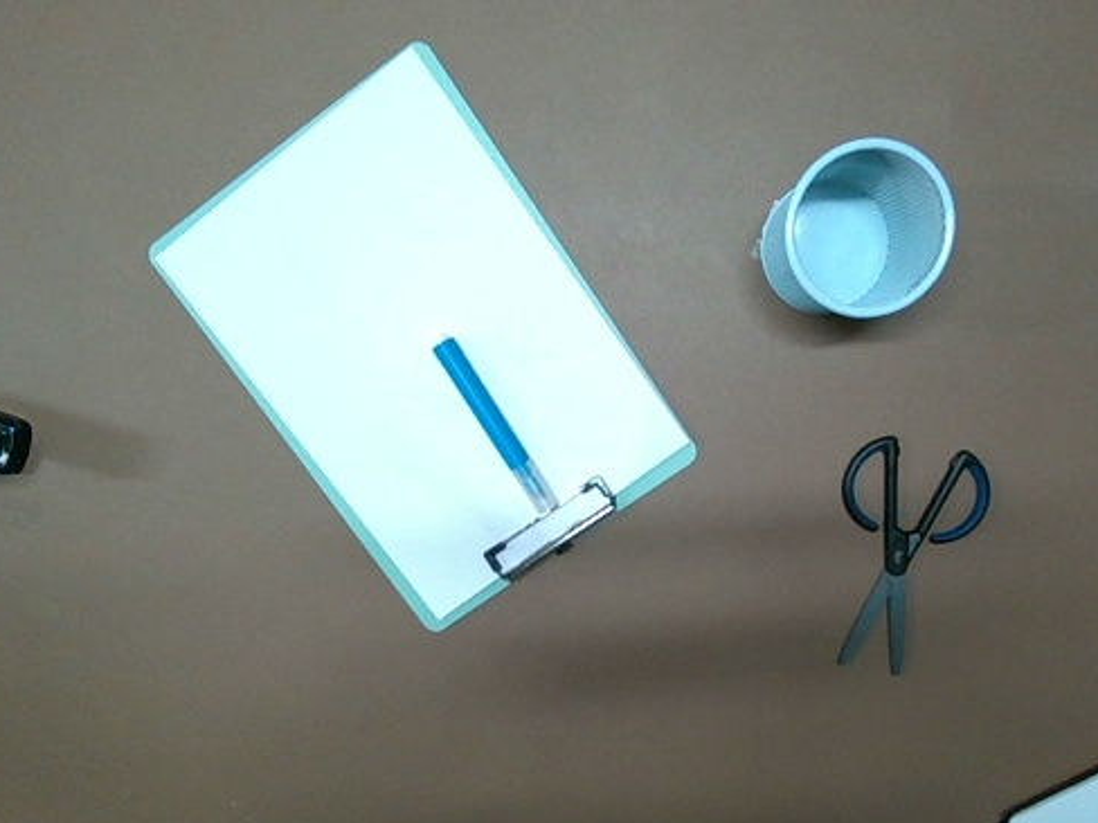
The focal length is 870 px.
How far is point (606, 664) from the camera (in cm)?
60.9
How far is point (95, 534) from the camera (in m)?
0.593
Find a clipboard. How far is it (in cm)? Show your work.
Position in the image: (383, 237)
Endpoints: (284, 145), (561, 549)
Size in pixels = √((561 - 284)² + (549 - 145)²) = 490 px
True size ≈ 30.9 cm
Depth = focal length · true size / size in pixels = 870 · 30.9 / 490 = 54.9 cm
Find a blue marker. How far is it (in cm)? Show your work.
Position in the image: (448, 349)
Endpoints: (442, 341), (550, 510)
Size in pixels = √((550 - 442)² + (510 - 341)²) = 201 px
True size ≈ 12.8 cm
Depth = focal length · true size / size in pixels = 870 · 12.8 / 201 = 55.4 cm
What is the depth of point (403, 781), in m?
0.628
